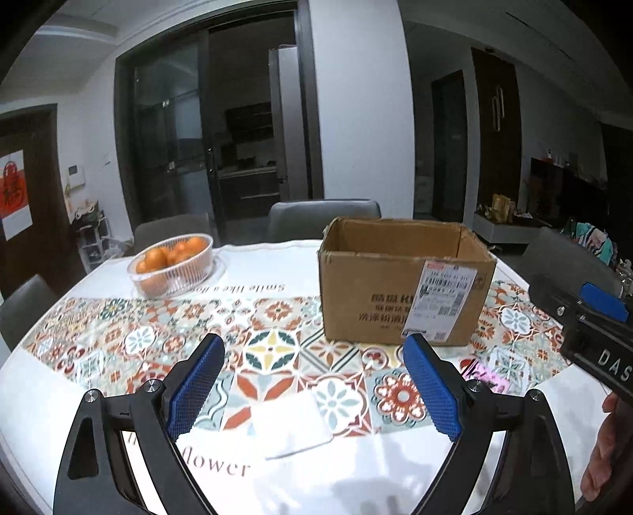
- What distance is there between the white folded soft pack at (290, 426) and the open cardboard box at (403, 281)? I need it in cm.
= 22.2
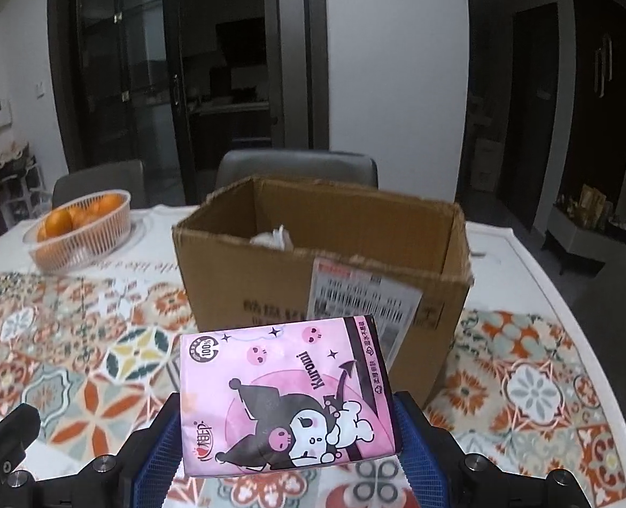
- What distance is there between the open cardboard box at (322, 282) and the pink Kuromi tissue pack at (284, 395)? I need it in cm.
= 13.3
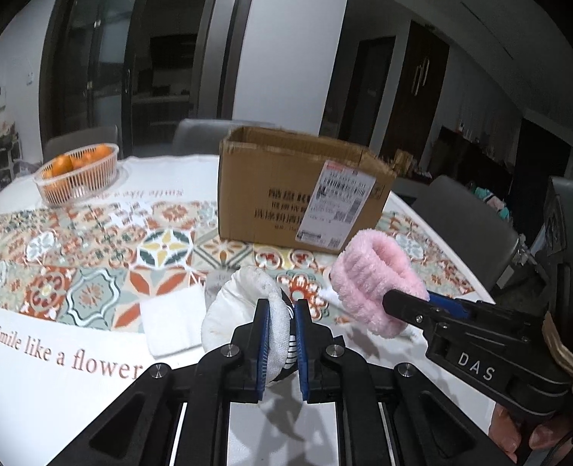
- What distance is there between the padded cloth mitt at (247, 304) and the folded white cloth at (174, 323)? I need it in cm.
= 14.3
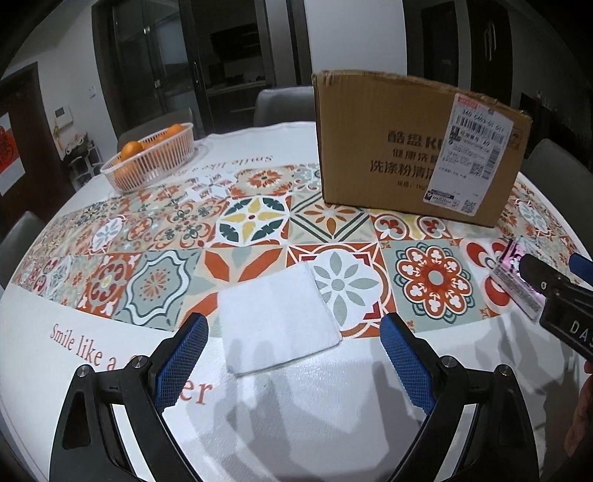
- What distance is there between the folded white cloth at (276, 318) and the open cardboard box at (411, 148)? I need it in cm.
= 19.7
